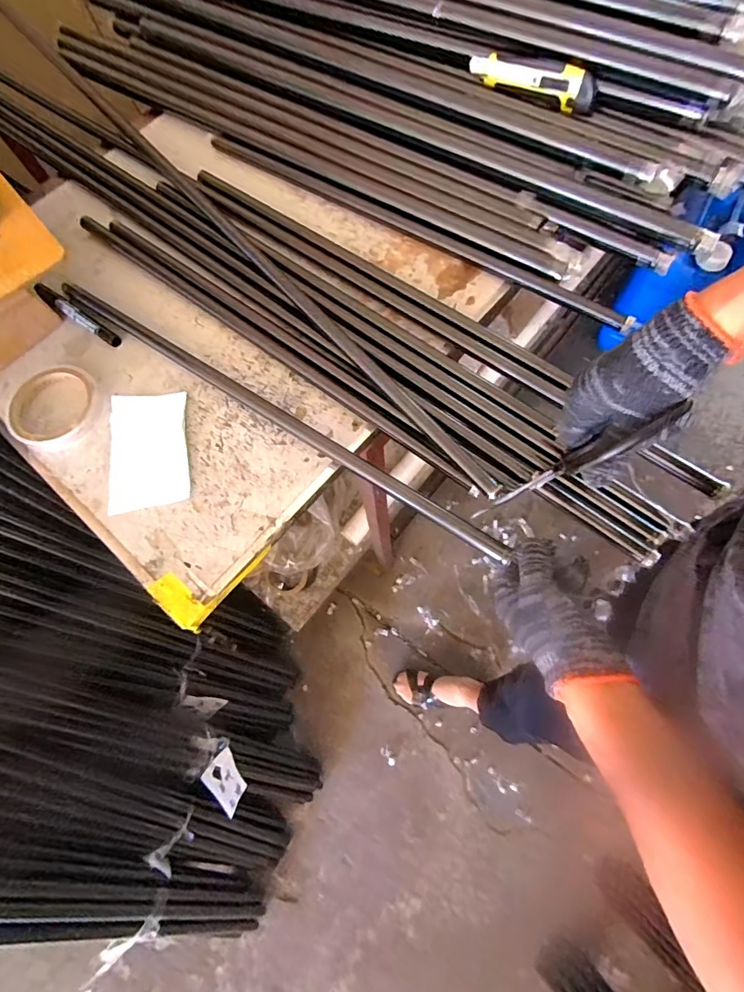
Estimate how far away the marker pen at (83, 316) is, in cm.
51.3
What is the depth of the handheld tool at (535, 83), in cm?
53.9
